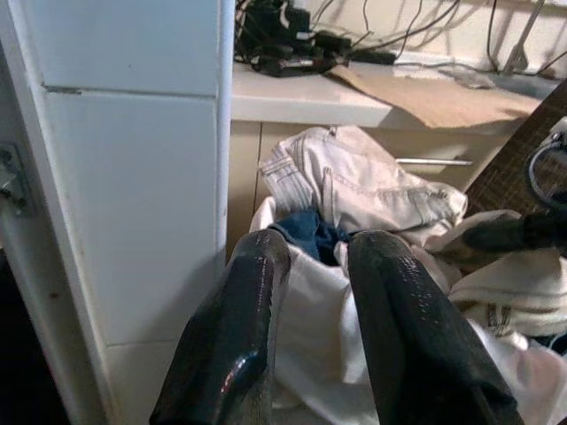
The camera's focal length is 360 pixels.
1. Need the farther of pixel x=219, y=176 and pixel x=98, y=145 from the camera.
Pixel x=219, y=176.
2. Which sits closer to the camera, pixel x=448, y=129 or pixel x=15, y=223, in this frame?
Pixel x=15, y=223.
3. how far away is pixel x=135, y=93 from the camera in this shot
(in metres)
0.250 m.
